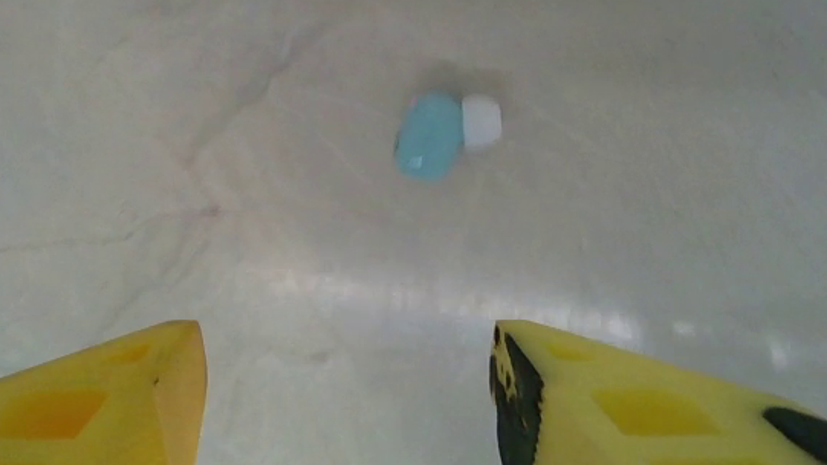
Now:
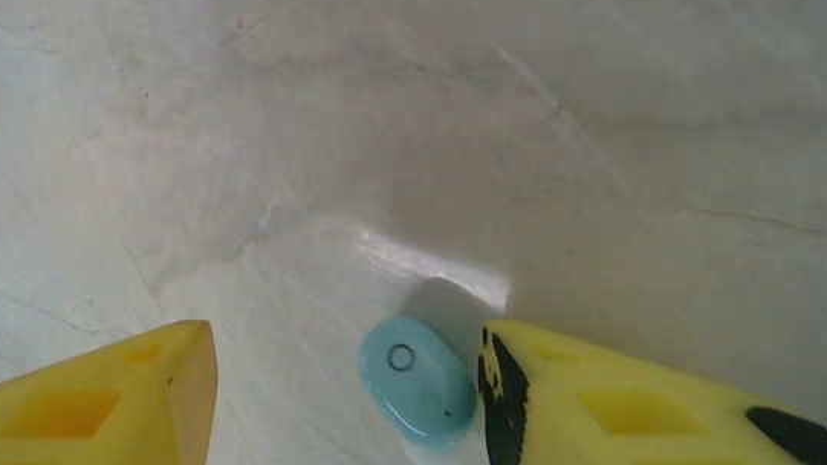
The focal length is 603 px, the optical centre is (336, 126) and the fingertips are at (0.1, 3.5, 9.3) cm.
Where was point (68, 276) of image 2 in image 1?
[96, 191]
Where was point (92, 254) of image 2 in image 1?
[122, 156]
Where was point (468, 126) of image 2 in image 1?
out of view
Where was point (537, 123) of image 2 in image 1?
out of view
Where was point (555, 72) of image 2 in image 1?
out of view
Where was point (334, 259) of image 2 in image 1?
[345, 59]
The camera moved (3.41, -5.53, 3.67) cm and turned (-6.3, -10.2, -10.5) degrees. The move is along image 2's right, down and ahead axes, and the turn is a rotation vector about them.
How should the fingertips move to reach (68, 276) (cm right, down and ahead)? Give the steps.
Match in image 1: (96, 191)
Lens distortion: small
With the camera's turn undone = (96, 191) rotated by (6.3, 10.2, 10.5) degrees = (212, 90)
Parallax in y = 90 − 276 = -186 px
Pixels from centre = 90 − 126 = -36 px
Depth = (focal length × move down − pixels from centre × move ahead) ÷ parallax = (603 × (-5.53) − (-36) × 3.67) ÷ (-186) = (-3334.59 − (-132.12)) ÷ (-186) = -3202.47 ÷ (-186) = 17.2 cm
Right of the camera = (x − centre x) × depth ÷ focal length = (68 − 336) × 17.2 ÷ 603 = -7.6 cm
Down from the camera = (y − centre y) × depth ÷ focal length = (276 − 126) × 17.2 ÷ 603 = 4.3 cm
From the fingertips = (right, down, depth) − fingertips = (-7.6, 4.3, 17.2) − (0.1, 3.5, 9.3) = (-7.7, 0.8, 7.9) cm
Between the fingers? no
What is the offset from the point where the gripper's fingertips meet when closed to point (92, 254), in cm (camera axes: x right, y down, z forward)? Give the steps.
Match in image 1: (122, 156)
Lens distortion: small
With the camera's turn undone = (122, 156) rotated by (6.3, 10.2, 10.5) degrees = (240, 62)
Parallax in y = 62 − 254 = -192 px
Pixels from centre = 62 − 126 = -64 px
Depth = (focal length × move down − pixels from centre × move ahead) ÷ parallax = (603 × (-5.53) − (-64) × 3.67) ÷ (-192) = (-3334.59 − (-234.88)) ÷ (-192) = -3099.71 ÷ (-192) = 16.1 cm
Right of the camera = (x − centre x) × depth ÷ focal length = (92 − 336) × 16.1 ÷ 603 = -6.5 cm
Down from the camera = (y − centre y) × depth ÷ focal length = (254 − 126) × 16.1 ÷ 603 = 3.4 cm
From the fingertips = (right, down, depth) − fingertips = (-6.5, 3.4, 16.1) − (0.1, 3.5, 9.3) = (-6.6, -0.1, 6.8) cm
Between the fingers? no
